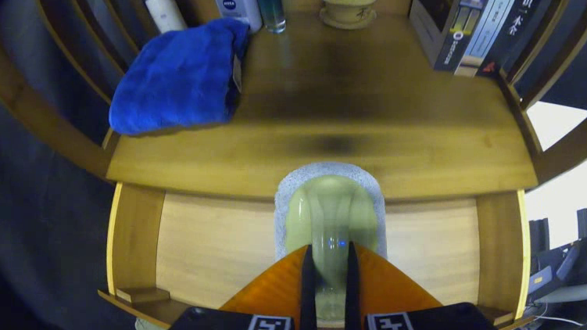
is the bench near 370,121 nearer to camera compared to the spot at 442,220 yes
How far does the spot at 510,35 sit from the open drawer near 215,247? 49.7 centimetres
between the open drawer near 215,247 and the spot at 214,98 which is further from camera the open drawer near 215,247
